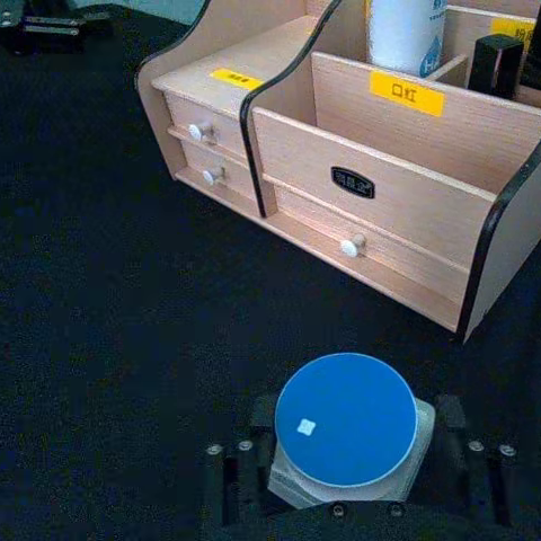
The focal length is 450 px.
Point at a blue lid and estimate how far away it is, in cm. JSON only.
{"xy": [345, 408], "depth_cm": 15.3}
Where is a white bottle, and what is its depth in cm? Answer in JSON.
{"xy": [405, 27], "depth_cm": 24.6}
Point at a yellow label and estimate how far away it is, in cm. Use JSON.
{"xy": [410, 95], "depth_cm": 25.5}
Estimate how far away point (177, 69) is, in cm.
33.3
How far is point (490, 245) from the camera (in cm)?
19.4
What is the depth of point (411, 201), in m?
0.226
